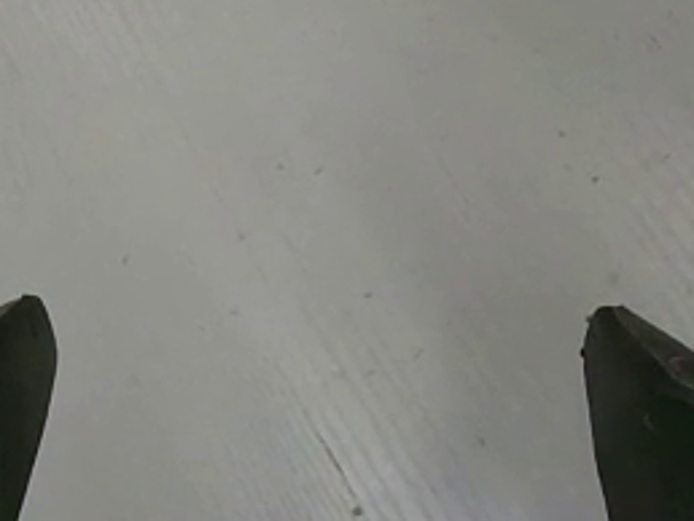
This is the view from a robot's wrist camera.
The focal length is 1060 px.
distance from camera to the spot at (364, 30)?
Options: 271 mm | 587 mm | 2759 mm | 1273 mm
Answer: 271 mm
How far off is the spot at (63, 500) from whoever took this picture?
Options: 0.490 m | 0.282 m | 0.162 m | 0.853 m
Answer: 0.282 m
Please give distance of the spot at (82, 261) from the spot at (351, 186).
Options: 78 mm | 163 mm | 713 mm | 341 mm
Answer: 78 mm
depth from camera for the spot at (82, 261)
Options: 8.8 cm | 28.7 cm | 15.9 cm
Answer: 28.7 cm
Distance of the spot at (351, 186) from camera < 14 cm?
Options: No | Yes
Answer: No
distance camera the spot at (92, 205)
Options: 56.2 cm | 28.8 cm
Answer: 28.8 cm
